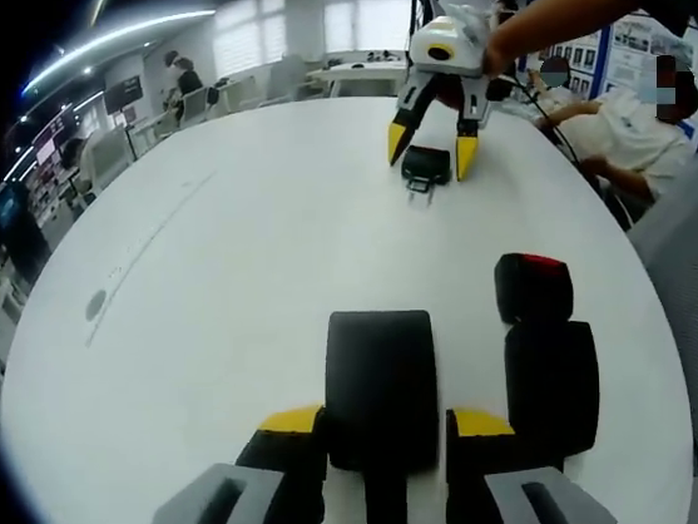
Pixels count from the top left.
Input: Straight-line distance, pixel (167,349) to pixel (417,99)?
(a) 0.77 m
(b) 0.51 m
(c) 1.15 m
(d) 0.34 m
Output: d
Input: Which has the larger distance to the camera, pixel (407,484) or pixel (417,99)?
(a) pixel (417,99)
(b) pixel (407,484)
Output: a
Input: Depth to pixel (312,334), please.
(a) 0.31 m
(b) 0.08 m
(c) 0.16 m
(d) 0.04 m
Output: c
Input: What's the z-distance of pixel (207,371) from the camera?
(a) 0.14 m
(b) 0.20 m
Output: a
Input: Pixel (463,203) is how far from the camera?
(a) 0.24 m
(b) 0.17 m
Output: a
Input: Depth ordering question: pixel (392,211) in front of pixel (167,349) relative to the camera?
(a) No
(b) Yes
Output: a
